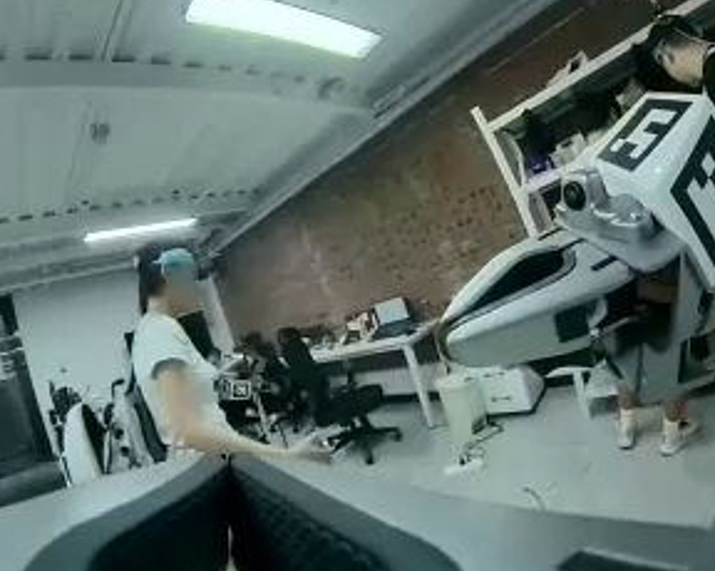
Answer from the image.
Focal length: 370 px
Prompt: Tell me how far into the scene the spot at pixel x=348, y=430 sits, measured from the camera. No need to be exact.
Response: Looks like 3.18 m.

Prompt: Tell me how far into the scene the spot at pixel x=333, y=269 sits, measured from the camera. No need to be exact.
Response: Looks like 4.01 m.

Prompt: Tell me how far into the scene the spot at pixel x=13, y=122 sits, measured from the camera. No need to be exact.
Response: Looks like 1.43 m.

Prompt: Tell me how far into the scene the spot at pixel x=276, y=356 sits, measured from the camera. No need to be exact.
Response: Looks like 3.82 m.

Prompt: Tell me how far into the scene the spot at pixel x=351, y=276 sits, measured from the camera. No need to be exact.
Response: Looks like 3.92 m.

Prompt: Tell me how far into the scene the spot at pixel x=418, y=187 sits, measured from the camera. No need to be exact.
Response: Looks like 3.30 m.

